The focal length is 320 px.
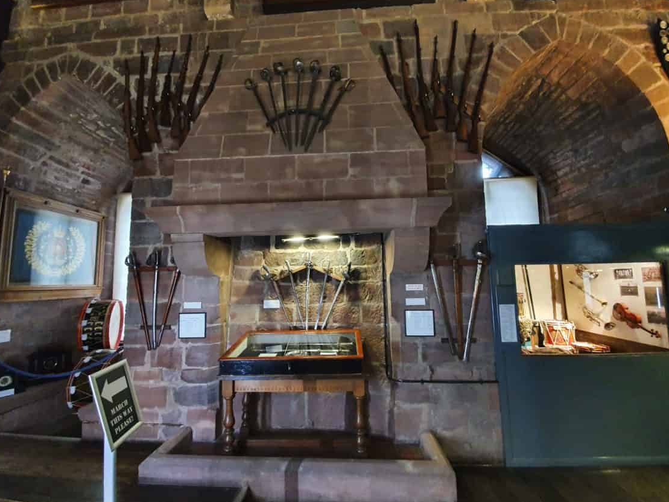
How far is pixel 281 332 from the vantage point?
3004mm

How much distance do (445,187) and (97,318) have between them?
4410mm

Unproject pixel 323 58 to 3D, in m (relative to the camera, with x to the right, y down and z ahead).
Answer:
(-0.11, -1.77, 2.93)

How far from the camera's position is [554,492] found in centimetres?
234

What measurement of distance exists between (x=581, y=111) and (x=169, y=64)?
4.25 meters

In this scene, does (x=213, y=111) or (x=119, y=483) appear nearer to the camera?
(x=119, y=483)

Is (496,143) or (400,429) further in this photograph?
(496,143)

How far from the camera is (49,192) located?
400 cm

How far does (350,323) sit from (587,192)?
318cm

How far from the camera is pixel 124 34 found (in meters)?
3.25

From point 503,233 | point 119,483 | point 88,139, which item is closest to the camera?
point 119,483

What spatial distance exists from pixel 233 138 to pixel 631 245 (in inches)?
140

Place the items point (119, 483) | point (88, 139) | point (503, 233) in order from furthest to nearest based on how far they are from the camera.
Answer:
point (88, 139) > point (503, 233) > point (119, 483)

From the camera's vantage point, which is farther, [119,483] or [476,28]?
[476,28]

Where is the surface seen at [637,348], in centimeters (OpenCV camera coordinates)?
(266, 85, 290)

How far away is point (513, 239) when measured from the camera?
2.85 meters

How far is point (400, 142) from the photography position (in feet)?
8.95

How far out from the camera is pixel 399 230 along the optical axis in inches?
102

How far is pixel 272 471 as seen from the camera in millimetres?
2208

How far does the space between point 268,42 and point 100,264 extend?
4041 millimetres

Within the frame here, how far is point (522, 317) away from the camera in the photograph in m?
3.34

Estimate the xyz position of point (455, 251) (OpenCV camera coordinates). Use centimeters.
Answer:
(107, 1, 286)

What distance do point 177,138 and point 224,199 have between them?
0.89m
